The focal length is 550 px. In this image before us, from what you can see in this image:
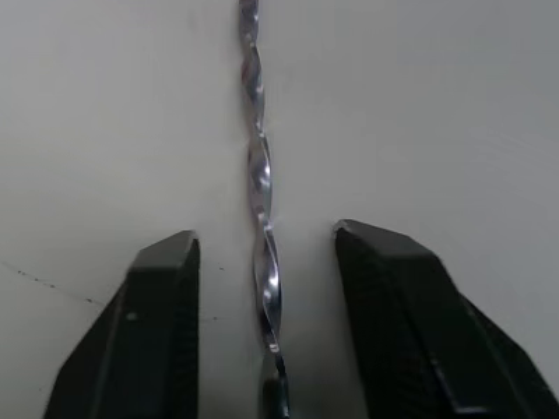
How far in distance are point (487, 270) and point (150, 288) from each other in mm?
61

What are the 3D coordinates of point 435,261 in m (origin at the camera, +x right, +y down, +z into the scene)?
(0.021, 0.007, 0.078)

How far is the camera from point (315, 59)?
0.391 feet

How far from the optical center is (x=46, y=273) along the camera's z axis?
0.332 ft

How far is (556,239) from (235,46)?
0.076m

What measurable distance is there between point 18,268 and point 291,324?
5.3cm

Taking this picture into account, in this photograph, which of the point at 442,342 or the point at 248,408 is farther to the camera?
the point at 248,408

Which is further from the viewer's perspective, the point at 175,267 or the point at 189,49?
the point at 189,49

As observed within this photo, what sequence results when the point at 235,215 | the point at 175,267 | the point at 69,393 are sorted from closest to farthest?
the point at 69,393
the point at 175,267
the point at 235,215

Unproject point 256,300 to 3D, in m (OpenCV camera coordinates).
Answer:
(-0.004, 0.017, 0.101)

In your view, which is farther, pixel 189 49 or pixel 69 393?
pixel 189 49

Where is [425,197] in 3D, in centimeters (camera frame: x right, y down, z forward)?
(2.7, -0.2, 10.8)

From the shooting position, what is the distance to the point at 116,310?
0.074 m

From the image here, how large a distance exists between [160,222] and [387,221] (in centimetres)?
4.3

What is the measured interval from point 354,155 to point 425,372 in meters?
0.054

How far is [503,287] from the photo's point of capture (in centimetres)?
10.3

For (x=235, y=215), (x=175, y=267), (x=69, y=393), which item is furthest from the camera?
(x=235, y=215)

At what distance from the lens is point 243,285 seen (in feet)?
0.336

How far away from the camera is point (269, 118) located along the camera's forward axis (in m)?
0.115

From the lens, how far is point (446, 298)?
0.234ft

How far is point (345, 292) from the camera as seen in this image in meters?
0.099

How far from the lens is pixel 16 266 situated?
10.2cm

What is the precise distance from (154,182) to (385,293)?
53 mm
